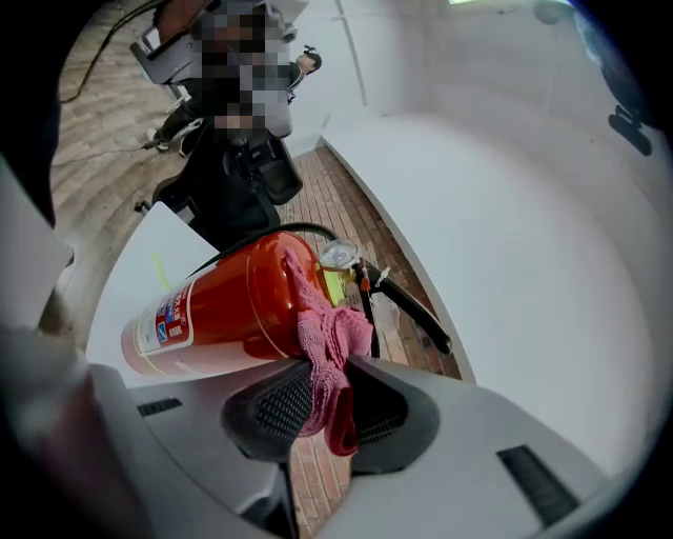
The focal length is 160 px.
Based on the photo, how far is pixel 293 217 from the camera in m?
1.069

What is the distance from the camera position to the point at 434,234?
53.8cm

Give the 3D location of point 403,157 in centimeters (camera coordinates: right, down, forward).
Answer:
(47.3, -81.4, 86.0)

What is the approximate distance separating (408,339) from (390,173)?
885 millimetres

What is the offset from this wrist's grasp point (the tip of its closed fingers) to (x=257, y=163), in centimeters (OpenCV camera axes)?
(-23.0, -41.4, 29.9)

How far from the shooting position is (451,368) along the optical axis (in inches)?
17.06

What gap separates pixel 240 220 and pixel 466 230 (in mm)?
960

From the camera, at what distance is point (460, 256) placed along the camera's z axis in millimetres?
469

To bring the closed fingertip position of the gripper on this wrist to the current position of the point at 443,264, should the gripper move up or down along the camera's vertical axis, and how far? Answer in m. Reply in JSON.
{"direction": "up", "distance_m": 0.101}

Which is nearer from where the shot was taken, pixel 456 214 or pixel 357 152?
pixel 456 214

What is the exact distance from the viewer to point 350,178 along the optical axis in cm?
114.0

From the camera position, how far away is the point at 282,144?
377 millimetres

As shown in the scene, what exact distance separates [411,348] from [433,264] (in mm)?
307

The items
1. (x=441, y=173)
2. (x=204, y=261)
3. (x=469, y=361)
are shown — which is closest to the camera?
(x=469, y=361)

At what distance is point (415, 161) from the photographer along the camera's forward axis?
804 millimetres

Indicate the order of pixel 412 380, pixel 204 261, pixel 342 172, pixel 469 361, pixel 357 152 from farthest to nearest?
pixel 342 172, pixel 357 152, pixel 204 261, pixel 469 361, pixel 412 380

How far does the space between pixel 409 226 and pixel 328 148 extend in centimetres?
180.0

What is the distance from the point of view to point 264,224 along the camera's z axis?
0.619 meters

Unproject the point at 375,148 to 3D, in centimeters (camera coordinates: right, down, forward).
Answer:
(33.8, -101.5, 101.5)

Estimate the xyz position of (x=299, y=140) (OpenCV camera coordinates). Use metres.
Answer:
(-0.442, -1.825, 1.681)

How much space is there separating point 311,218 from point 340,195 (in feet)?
0.917

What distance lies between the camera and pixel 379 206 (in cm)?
73.8

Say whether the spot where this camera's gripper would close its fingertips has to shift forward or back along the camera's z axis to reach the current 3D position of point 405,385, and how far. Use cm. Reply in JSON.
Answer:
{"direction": "back", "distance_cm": 4.8}

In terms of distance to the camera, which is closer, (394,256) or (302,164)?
(394,256)

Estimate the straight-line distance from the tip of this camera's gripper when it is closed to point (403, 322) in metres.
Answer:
0.544

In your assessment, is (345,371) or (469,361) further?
(469,361)

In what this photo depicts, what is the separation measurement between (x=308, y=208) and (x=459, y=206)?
0.912m
